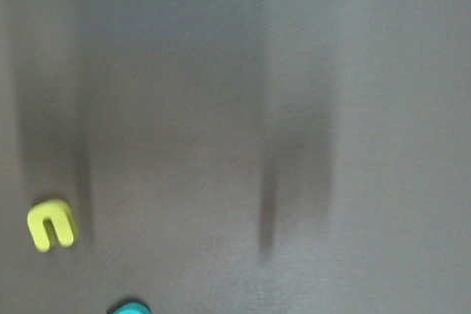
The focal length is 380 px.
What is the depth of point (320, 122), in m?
0.182
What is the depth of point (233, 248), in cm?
20.3
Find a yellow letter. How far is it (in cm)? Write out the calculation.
Location: (50, 218)
Edges: (31, 232), (73, 218)
Size in the image = √((73 − 31)² + (232 − 218)²) = 44 px
Actual size ≈ 2.4 cm
Depth = focal length × actual size / size in the image = 380 × 2.4 / 44 = 20.7 cm
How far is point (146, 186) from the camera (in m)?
0.200
